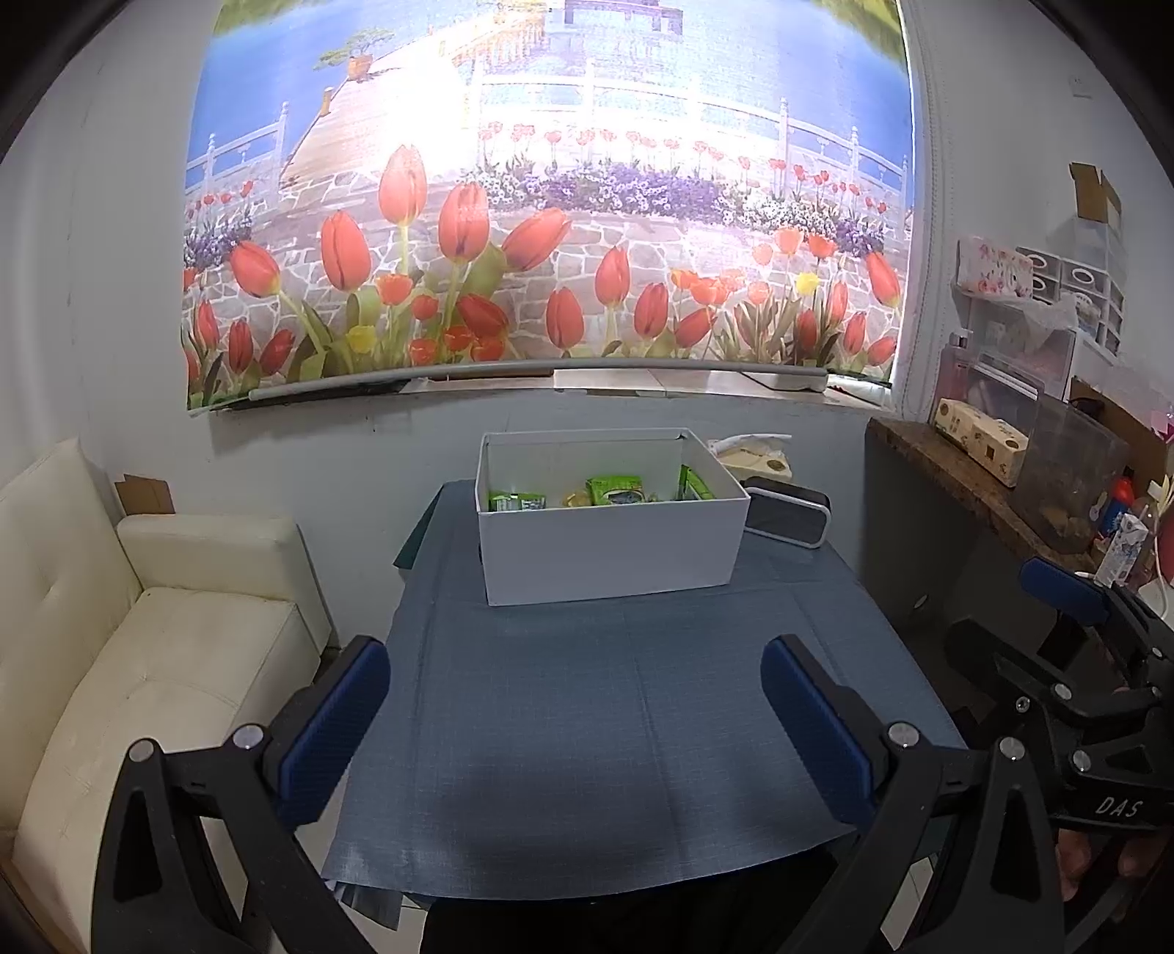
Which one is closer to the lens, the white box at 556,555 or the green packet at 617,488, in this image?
the white box
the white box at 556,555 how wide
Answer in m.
0.281 m
